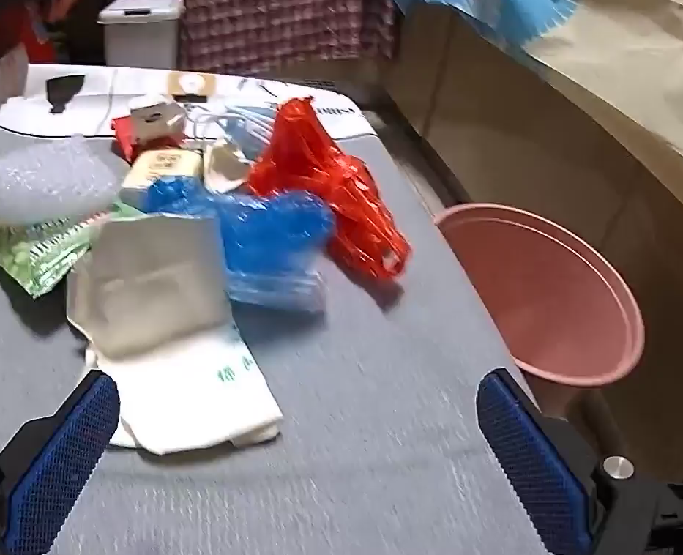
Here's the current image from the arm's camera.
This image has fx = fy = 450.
**How far away from the viewer does point <498, 304> sit?**
0.561 m.

**What is the true 3D distance from point <77, 320> to point <88, 3>?**
1.117 m.

**What depth would a depth sensor at the camera report for point <88, 3>?**
0.878 m.

**What distance separates point <77, 320> from the camera?**
0.210 m.

**Find which of point <267, 76> and point <289, 289> lies farther from the camera.**
Point <267, 76>.

**How far is point <472, 398> from me, looking through this camera?**
0.241 m.

**Camera-to-point <517, 427> range?**
0.091 m.

